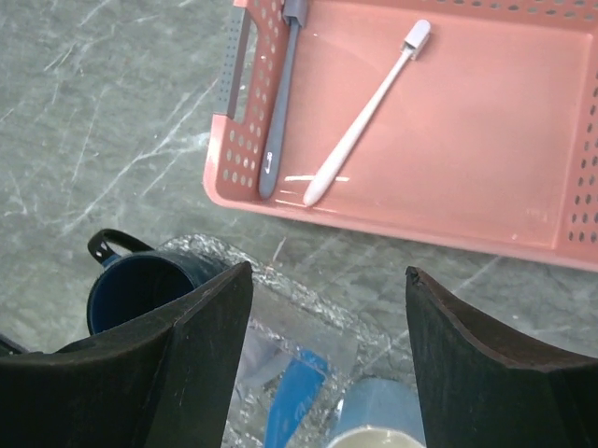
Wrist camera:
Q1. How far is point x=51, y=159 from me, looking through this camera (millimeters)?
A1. 421

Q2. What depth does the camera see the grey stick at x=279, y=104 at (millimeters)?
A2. 368

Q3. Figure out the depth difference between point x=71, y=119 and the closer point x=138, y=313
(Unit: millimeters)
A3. 58

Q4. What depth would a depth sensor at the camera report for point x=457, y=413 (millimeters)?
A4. 78

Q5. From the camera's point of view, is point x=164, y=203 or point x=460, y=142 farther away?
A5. point x=164, y=203

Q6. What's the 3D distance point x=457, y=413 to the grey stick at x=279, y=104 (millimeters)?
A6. 328

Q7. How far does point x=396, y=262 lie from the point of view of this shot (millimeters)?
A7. 353

